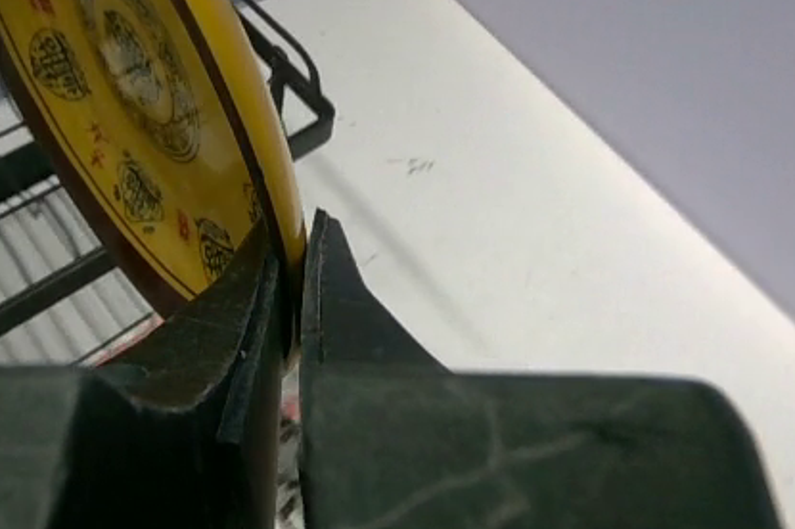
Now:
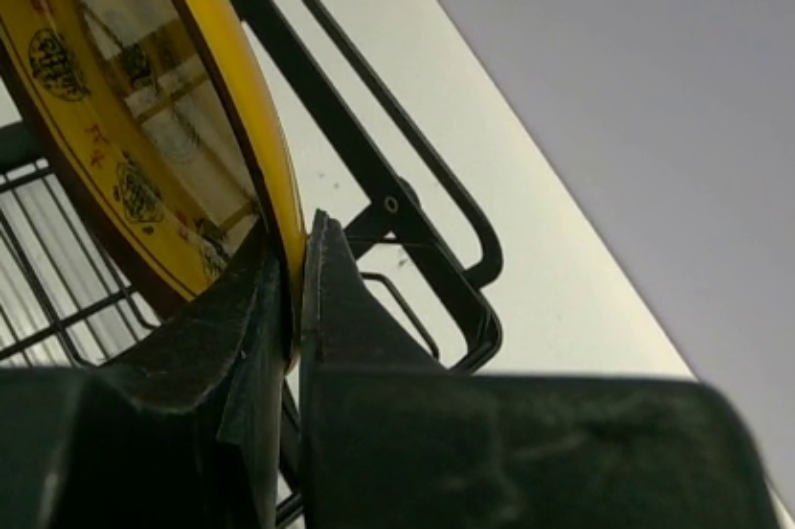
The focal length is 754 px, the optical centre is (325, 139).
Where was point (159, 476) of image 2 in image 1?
on the gripper
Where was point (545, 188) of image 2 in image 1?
[539, 98]
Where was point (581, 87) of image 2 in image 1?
[543, 8]
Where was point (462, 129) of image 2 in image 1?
[460, 66]
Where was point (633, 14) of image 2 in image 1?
out of view
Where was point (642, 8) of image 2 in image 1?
out of view
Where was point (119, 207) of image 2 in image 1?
moved
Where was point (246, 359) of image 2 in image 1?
on the gripper
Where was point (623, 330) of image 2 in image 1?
[621, 195]
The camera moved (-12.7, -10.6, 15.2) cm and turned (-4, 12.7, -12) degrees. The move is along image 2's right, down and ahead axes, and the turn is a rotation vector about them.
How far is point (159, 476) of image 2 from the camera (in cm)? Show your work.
In image 1: it moves with the camera, so can't triangulate
Depth ≈ 4.7 cm
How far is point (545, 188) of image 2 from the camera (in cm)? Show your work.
In image 1: (539, 98)
Lens distortion: small
Corrected for the turn = (539, 98) rotated by (4, -12.7, 12) degrees = (377, 75)
Disparity in x = 377 − 545 = -168 px
Pixels from centre = 377 − 325 = 52 px
Depth = (focal length × move right − pixels from centre × move ahead) ÷ disparity = (754 × (-12.7) − 52 × 15.2) ÷ (-168) = (-9575.8 − 790.4) ÷ (-168) = -10366.2 ÷ (-168) = 61.7 cm
